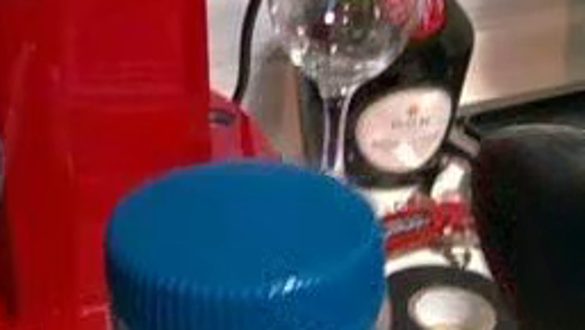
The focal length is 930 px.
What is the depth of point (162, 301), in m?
0.09
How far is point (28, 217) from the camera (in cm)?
35.0
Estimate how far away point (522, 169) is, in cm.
9.3
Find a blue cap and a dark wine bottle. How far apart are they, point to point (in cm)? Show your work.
Blue cap: pixel (246, 265), depth ≈ 9.4 cm
Dark wine bottle: pixel (404, 110), depth ≈ 49.1 cm
Difference across the image ≈ 12.0 cm
Depth difference = 49.1 − 9.4 = 39.7 cm
Distance = √(difference across the image² + depth difference²) = √(12.0² + 39.7²) = 41.5 cm
